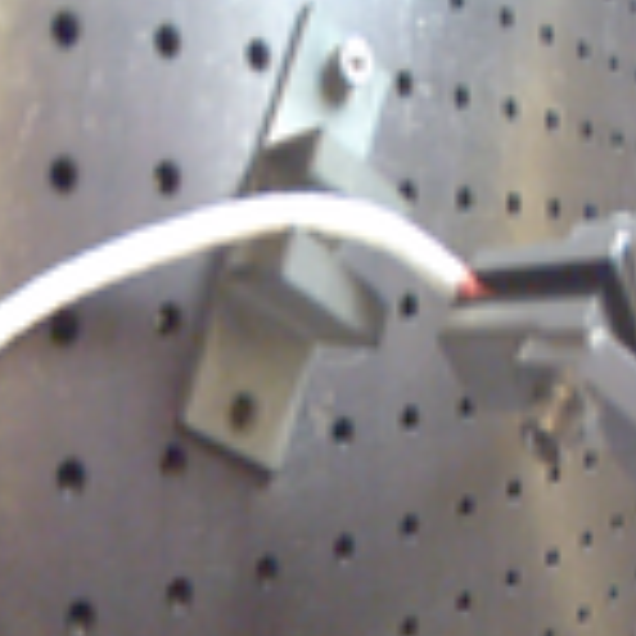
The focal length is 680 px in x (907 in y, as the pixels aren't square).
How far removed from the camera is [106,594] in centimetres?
14.2

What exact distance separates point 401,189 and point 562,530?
0.395 ft

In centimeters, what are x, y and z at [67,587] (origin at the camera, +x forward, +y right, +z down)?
(13.7, -5.5, 4.4)

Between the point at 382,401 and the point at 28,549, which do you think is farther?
the point at 382,401

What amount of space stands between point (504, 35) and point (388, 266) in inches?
3.16

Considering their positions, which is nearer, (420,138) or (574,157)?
(420,138)

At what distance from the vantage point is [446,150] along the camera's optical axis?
20.0 cm

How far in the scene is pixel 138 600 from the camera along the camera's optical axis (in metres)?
0.147

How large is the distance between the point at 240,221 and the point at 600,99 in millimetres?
185

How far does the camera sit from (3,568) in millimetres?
129

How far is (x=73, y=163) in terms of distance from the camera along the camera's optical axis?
138 millimetres

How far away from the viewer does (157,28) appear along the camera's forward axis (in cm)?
14.7

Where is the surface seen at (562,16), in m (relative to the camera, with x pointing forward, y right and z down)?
(0.236, 0.093, -0.087)

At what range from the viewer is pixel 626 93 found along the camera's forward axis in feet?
0.867

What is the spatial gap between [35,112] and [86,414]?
5.0 cm

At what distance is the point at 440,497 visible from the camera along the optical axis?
0.201m

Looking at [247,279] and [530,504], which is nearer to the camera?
[247,279]

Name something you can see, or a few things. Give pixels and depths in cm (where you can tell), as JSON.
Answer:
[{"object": "cable", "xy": [195, 228]}, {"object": "fixture", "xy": [279, 343], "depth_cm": 16.3}]
